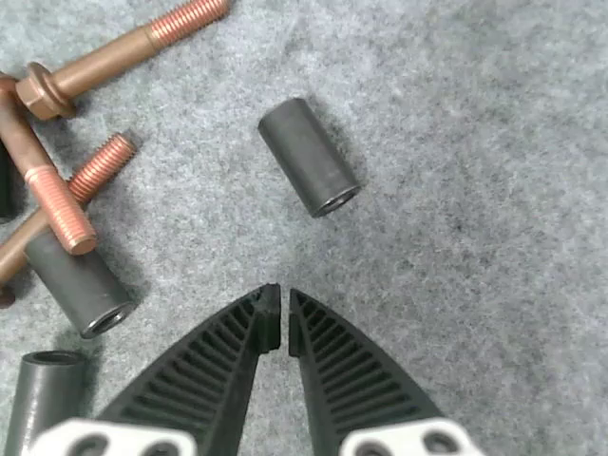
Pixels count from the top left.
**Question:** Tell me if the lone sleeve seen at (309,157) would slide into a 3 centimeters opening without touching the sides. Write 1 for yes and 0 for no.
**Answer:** 1

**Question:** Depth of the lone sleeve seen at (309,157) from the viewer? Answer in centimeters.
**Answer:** 12.8 centimeters

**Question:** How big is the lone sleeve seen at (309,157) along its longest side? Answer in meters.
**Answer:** 0.037 meters

